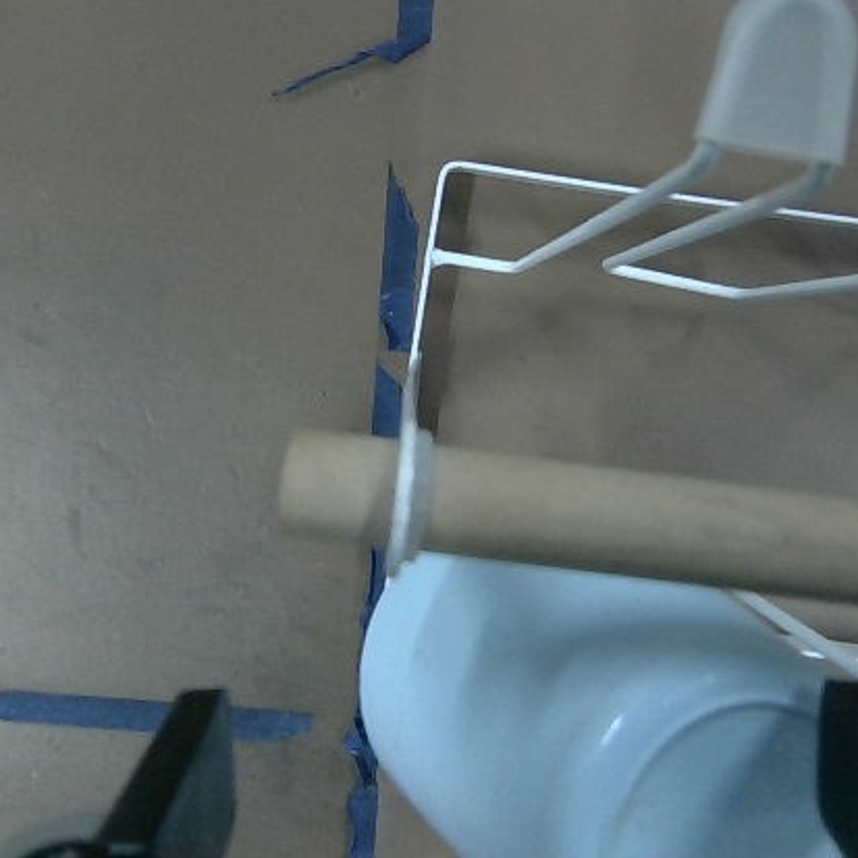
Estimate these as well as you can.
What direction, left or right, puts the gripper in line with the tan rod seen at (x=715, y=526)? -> Right.
